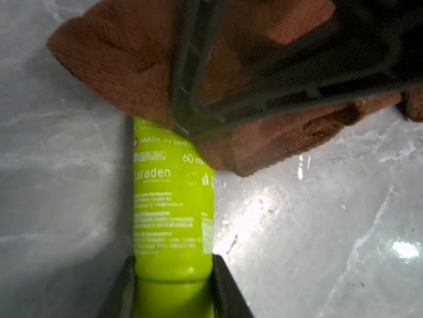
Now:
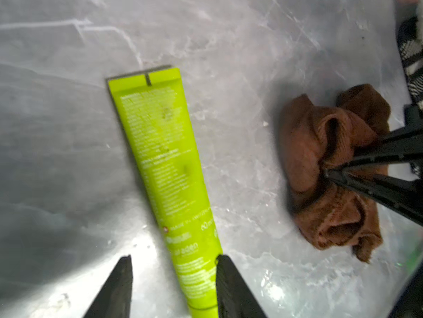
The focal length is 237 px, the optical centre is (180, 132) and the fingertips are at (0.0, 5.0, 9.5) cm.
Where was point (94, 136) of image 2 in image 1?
out of view
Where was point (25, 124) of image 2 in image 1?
out of view
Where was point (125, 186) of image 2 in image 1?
[34, 100]
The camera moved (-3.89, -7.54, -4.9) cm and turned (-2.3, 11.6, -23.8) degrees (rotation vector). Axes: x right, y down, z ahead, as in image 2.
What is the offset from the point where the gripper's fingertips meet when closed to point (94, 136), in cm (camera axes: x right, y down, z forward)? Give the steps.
Match in image 1: out of view, so can't triangulate
Estimated depth ≈ 13.1 cm
Right of the camera = (x - centre x) · depth / focal length = (94 - 180) · 13.1 / 237 = -4.8 cm
Down from the camera = (y - centre y) · depth / focal length = (136 - 132) · 13.1 / 237 = 0.2 cm
Offset = (right, down, depth) - fingertips = (-4.8, 0.2, 13.1) - (0.0, 5.0, 9.5) = (-4.8, -4.8, 3.6) cm
Would the fingertips close on that exact spot? no
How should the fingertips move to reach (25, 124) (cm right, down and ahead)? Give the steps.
Match in image 1: out of view, so can't triangulate
Estimated depth ≈ 11.7 cm
Right of the camera = (x - centre x) · depth / focal length = (25 - 180) · 11.7 / 237 = -7.7 cm
Down from the camera = (y - centre y) · depth / focal length = (124 - 132) · 11.7 / 237 = -0.4 cm
Offset = (right, down, depth) - fingertips = (-7.7, -0.4, 11.7) - (0.0, 5.0, 9.5) = (-7.7, -5.4, 2.2) cm
Would the fingertips close on that exact spot? no
